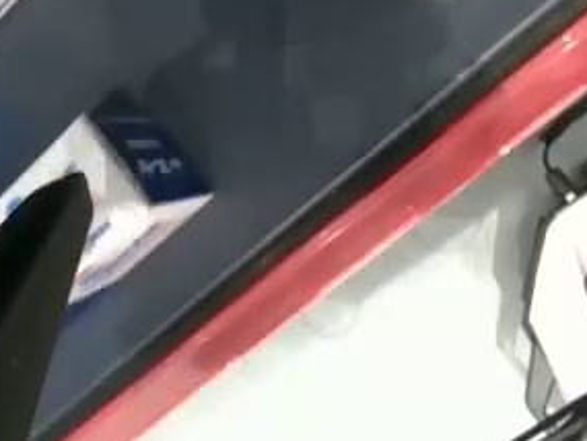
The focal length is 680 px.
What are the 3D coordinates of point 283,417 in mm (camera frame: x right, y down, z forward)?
(-21, 366, 1242)

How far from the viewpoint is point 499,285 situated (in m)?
1.13

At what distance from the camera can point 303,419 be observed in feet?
4.06

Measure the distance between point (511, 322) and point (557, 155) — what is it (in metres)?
0.29

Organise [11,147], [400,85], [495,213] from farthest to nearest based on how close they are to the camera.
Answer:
1. [495,213]
2. [11,147]
3. [400,85]

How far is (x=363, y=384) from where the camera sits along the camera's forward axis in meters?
1.21

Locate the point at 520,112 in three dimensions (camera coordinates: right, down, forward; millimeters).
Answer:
(86, -41, 258)

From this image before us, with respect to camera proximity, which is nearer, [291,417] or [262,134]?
[262,134]

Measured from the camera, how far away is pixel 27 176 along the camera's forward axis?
23.0 cm

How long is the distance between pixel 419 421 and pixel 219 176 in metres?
1.04

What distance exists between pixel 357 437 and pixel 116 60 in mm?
1076

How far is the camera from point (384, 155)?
0.26 meters

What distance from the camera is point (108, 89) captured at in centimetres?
28.0

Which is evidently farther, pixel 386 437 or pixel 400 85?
pixel 386 437

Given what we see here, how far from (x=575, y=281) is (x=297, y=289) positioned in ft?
2.41

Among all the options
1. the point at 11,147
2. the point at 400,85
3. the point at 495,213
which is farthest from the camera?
the point at 495,213

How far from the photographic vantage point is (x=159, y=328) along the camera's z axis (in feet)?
0.94

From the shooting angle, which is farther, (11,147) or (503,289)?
(503,289)

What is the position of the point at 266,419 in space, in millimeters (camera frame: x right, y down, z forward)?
(-51, 371, 1248)

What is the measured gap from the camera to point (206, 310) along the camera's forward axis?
0.926 ft

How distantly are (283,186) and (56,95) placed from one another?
4.18 inches

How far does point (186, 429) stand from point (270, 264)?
1.09 metres

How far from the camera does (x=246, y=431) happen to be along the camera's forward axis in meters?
1.26
